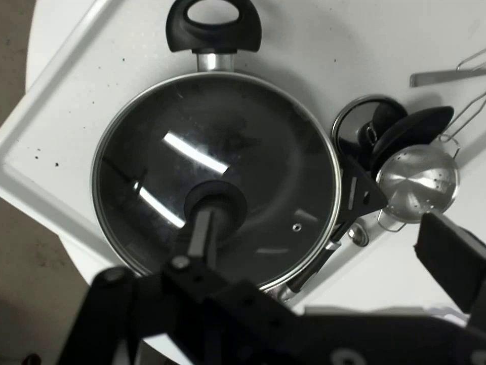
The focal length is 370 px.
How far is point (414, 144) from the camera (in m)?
0.42
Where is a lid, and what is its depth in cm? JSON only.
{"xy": [214, 135], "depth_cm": 43.7}
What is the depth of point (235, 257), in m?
0.44
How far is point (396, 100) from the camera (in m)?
0.44
